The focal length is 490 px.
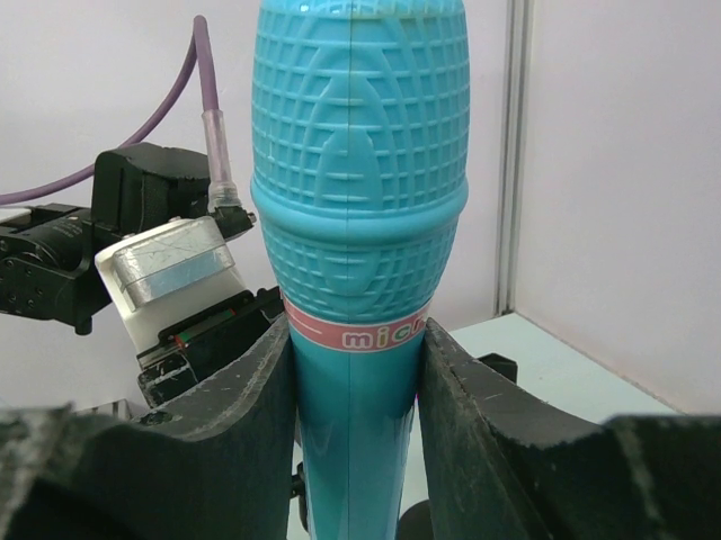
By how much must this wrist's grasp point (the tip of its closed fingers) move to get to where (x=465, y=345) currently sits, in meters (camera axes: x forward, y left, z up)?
(0.710, -0.187, -0.117)

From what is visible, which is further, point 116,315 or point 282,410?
point 116,315

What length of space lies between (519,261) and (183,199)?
79.8cm

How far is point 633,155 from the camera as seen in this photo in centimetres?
68.4

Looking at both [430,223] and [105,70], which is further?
[105,70]

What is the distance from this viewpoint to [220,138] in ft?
0.750

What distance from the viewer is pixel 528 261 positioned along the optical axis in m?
0.926

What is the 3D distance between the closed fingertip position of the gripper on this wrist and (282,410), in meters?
0.048

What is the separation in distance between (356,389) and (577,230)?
787mm

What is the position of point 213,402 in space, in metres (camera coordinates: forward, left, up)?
(0.082, 0.025, -0.022)

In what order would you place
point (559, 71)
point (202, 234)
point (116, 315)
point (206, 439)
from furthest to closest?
point (559, 71)
point (116, 315)
point (202, 234)
point (206, 439)

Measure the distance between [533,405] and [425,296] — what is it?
0.107ft

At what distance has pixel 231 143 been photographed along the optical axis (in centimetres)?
69.4

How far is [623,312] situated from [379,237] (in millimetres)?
782

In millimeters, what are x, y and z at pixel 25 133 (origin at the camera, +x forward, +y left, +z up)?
(594, 415, 169)

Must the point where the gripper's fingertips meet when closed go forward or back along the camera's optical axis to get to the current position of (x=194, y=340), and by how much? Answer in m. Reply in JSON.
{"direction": "forward", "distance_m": 0.073}

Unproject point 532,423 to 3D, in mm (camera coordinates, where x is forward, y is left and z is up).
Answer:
(70, -25, -22)

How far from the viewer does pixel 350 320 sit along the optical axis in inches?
3.92

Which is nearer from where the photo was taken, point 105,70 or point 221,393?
point 221,393

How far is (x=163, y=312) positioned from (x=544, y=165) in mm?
773

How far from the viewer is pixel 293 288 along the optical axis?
10.0 centimetres

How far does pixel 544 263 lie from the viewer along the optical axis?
0.889 metres

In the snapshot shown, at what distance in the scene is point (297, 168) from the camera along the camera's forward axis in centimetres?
8.2

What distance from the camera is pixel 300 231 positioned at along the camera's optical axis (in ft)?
0.285

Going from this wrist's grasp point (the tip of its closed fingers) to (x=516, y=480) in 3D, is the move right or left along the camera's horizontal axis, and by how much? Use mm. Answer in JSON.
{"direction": "right", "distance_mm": 18}

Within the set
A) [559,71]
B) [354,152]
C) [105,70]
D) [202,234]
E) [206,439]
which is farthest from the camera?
[559,71]

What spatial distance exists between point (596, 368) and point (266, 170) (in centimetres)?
81.3
